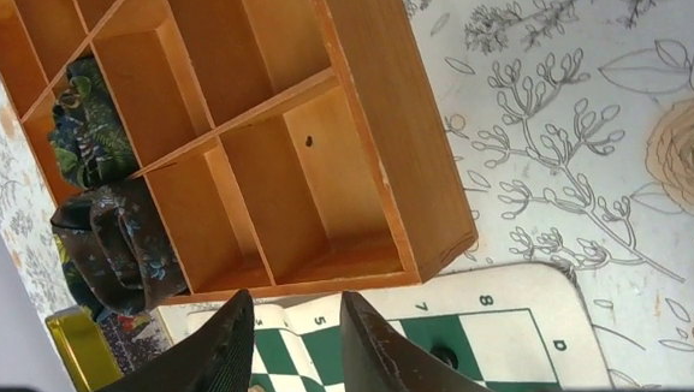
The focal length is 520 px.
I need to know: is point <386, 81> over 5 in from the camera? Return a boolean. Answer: true
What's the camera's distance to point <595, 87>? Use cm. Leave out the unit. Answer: 19.1
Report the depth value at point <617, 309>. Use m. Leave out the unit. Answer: 0.208
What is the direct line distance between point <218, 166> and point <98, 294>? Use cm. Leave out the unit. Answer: 12.9
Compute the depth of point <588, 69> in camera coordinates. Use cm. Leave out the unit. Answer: 19.1
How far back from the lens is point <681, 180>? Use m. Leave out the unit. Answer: 0.183
